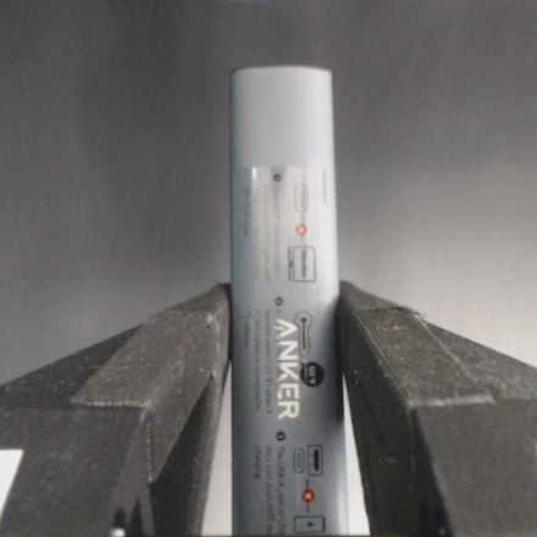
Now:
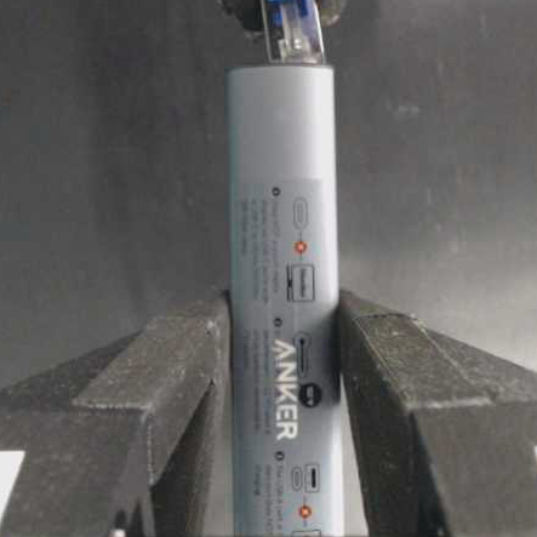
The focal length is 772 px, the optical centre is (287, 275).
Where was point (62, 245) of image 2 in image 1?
[28, 10]
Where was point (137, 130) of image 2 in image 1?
out of view
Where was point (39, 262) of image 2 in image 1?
[0, 25]
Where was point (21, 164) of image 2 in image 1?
out of view
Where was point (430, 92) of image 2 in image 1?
out of view
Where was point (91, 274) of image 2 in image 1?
[58, 48]
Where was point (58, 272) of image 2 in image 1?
[21, 40]
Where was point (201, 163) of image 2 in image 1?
out of view
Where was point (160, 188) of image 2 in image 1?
out of view
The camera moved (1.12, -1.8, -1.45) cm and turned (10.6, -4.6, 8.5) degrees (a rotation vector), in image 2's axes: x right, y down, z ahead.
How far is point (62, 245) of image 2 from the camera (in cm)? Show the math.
Same point in image 1: (28, 10)
Lens distortion: small
Without the rotation = (28, 10) rotated by (-10.6, 4.6, -8.5) degrees = (80, 199)
Parallax in y = 199 - 245 = -46 px
Pixels from centre = 199 - 275 = -76 px
Depth = (focal length · move down - pixels from centre · move ahead) / parallax = (772 · (-1.8) - (-76) · (-1.45)) / (-46) = (-1389.6 - 110.2) / (-46) = -1499.8 / (-46) = 32.6 cm
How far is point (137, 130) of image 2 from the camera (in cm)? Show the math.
Same point in image 1: out of view, so can't triangulate
Depth by eye ≈ 32.0 cm
